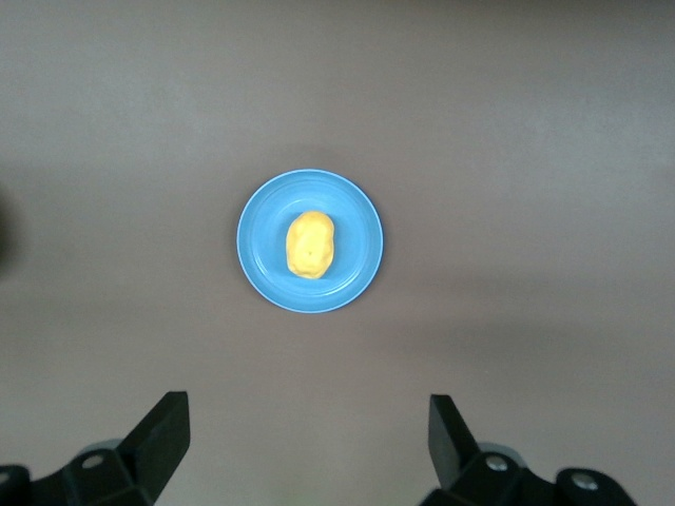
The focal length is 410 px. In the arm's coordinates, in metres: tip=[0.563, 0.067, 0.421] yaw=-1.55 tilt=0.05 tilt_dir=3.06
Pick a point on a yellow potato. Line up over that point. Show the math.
Yellow potato: pixel (310, 247)
Where the gripper would land: (330, 253)
Error right in the picture ≈ -0.025 m
Error up in the picture ≈ 0.012 m
Picture right, in the arm's axes = (cos(yaw), sin(yaw)) = (cos(-1.55), sin(-1.55)) = (0.021, -1.000)
Picture up, in the arm's axes = (-sin(yaw), cos(yaw)) = (1.000, 0.021)
Move = error right · picture right + error up · picture up = -0.025 · (0.021, -1.000) + 0.012 · (1.000, 0.021) = (0.011, 0.025) m
New position = tip + move = (0.563, 0.067) + (0.011, 0.025) = (0.574, 0.092) m
Distance to move = √(0.011² + 0.025²) = 0.027 m
Already lined up (within 0.02 m)? 0.027 ≥ 0.02, so no
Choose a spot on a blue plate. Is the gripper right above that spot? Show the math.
Blue plate: pixel (296, 192)
Where the gripper would land: (330, 253)
Error right in the picture ≈ -0.045 m
Error up in the picture ≈ 0.080 m
Picture right, in the arm's axes = (cos(yaw), sin(yaw)) = (cos(-1.55), sin(-1.55)) = (0.021, -1.000)
Picture up, in the arm's axes = (-sin(yaw), cos(yaw)) = (1.000, 0.021)
Move = error right · picture right + error up · picture up = -0.045 · (0.021, -1.000) + 0.080 · (1.000, 0.021) = (0.079, 0.047) m
New position = tip + move = (0.563, 0.067) + (0.079, 0.047) = (0.642, 0.114) m
Distance to move = √(0.079² + 0.047²) = 0.092 m
Lined up (within 0.02 m)? 0.092 ≥ 0.02, so no
